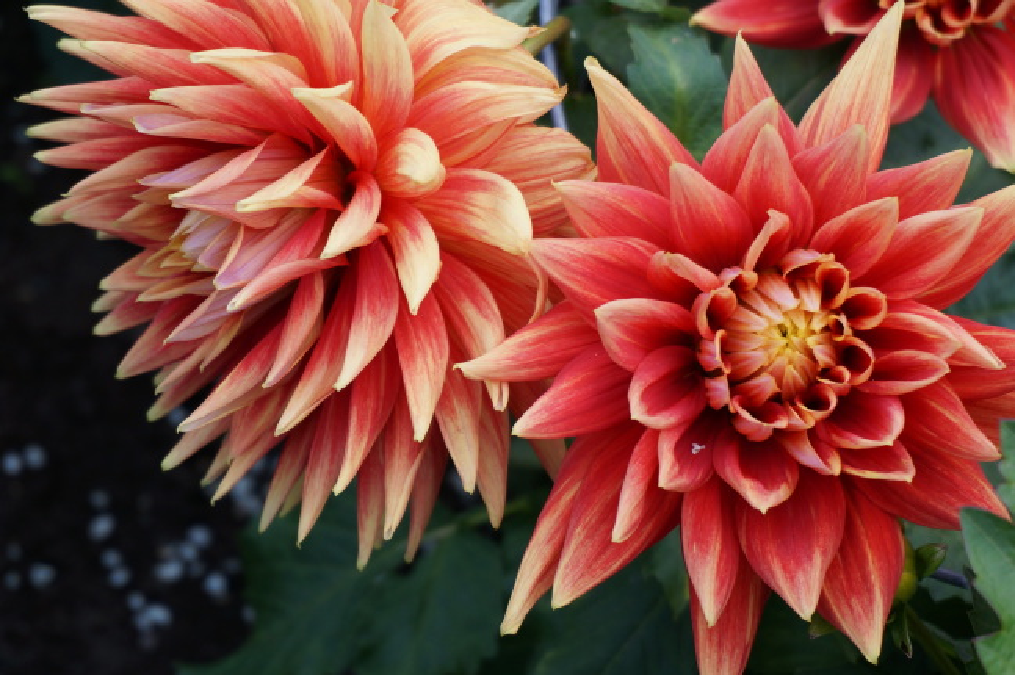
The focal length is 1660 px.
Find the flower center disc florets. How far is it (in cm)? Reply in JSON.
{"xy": [785, 342], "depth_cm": 35.4}
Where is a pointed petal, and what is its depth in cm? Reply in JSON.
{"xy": [559, 519], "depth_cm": 36.2}
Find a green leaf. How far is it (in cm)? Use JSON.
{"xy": [679, 82], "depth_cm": 43.7}
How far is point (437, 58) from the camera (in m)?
0.370
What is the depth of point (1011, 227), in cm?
34.8
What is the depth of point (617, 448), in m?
0.360
